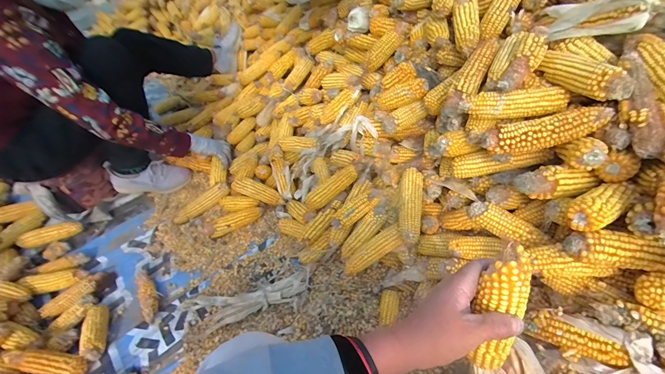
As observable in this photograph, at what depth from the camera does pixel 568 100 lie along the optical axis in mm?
507

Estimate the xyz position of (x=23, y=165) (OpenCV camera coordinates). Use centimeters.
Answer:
(-88.7, -6.3, 86.7)

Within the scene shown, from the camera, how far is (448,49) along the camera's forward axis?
0.67 metres

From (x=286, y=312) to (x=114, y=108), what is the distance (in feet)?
2.22

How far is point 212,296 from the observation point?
2.596 feet

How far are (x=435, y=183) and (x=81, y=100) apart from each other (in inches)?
33.54

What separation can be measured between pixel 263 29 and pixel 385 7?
0.66 metres

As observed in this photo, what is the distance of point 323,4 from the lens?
109.0 centimetres

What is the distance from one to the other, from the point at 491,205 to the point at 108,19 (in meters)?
2.25

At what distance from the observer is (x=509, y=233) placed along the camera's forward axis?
1.805 ft

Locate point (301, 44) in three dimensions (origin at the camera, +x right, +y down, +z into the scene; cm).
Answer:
(-11.9, -55.2, 116.9)

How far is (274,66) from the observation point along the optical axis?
1140mm

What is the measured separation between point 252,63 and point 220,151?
1.569 ft

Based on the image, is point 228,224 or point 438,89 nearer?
point 438,89

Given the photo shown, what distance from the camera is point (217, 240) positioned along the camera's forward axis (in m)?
0.92

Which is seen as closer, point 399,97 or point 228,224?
point 399,97

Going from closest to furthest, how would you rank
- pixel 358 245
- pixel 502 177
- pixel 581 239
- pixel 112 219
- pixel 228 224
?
1. pixel 581 239
2. pixel 502 177
3. pixel 358 245
4. pixel 228 224
5. pixel 112 219

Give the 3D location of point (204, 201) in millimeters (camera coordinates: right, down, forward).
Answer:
(-412, 48, 977)

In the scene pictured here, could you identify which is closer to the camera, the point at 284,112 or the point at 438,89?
the point at 438,89

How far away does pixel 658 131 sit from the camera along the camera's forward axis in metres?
0.41

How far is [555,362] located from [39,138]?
4.032 feet

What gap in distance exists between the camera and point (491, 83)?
21.17 inches

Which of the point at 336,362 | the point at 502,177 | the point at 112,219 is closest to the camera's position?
the point at 336,362
